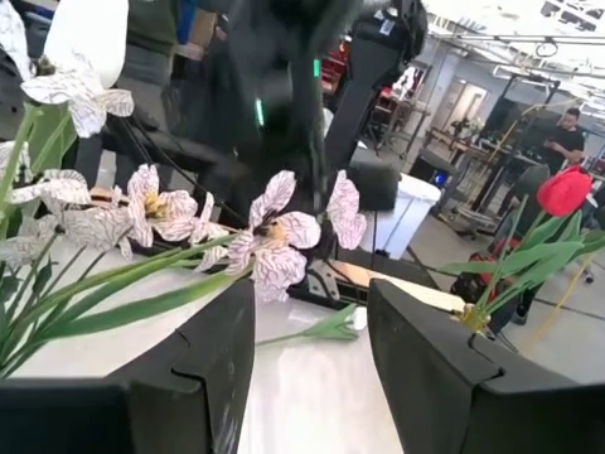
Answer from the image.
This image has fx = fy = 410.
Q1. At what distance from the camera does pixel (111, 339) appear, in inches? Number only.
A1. 16.8

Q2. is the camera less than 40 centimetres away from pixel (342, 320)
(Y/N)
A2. N

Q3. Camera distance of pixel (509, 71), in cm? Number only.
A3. 458.7

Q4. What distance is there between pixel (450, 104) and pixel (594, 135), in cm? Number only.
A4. 148.0

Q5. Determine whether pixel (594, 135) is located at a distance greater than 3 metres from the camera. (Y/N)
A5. Y

